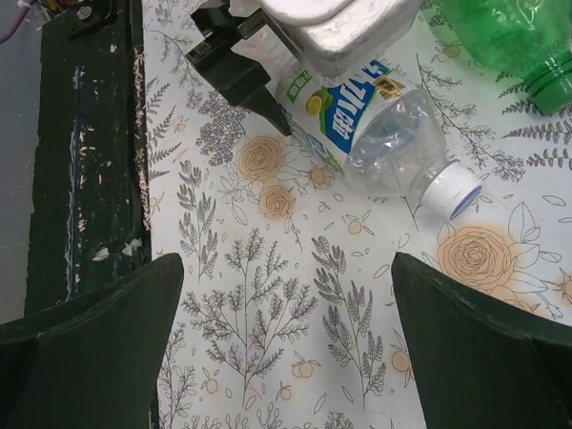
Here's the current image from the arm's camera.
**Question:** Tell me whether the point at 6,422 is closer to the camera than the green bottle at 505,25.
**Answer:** yes

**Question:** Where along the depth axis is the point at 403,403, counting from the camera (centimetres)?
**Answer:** 21.6

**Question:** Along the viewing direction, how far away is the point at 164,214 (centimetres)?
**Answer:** 31.8

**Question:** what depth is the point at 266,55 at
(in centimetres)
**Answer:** 33.2

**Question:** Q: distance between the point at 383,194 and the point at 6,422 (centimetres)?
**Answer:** 20.7

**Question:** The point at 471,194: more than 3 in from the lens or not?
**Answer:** yes

